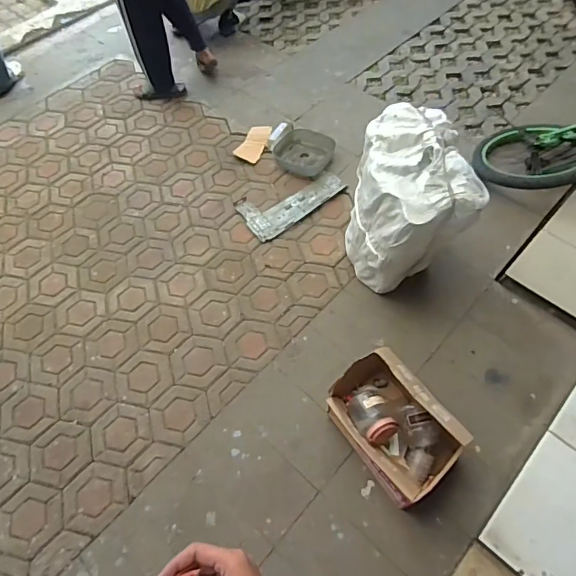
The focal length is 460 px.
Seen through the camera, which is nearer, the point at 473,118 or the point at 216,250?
the point at 216,250

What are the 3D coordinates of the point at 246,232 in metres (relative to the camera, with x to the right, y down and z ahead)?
(-0.181, -0.243, 2.003)

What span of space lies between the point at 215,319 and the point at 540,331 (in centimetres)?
119.3

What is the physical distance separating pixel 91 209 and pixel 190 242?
1.777 feet

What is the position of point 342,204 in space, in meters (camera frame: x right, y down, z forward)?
(0.247, -0.379, 2.061)

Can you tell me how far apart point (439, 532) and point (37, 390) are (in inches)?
57.31

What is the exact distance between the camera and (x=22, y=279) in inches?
77.03

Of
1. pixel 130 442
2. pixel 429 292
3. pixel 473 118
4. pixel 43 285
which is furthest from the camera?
pixel 473 118

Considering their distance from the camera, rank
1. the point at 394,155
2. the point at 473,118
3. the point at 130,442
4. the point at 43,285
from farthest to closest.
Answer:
the point at 473,118, the point at 43,285, the point at 130,442, the point at 394,155

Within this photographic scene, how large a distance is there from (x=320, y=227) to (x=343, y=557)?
124.9 centimetres

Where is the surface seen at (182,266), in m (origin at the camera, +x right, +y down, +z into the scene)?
(-0.449, -0.090, 1.947)

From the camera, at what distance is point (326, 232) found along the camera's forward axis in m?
1.985

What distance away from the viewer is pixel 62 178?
228.0cm

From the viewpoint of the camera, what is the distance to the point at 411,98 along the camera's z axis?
96.69 inches

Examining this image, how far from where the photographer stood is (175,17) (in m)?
2.284

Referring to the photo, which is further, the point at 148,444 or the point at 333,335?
the point at 333,335

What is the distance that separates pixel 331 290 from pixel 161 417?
2.604ft

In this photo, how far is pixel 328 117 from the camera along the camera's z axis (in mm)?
2424

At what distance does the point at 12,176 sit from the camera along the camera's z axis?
2309mm

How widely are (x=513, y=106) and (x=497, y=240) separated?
1036 millimetres

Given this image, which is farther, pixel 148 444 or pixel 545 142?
pixel 545 142

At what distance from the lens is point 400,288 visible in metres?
1.784

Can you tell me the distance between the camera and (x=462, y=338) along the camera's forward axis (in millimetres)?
1647
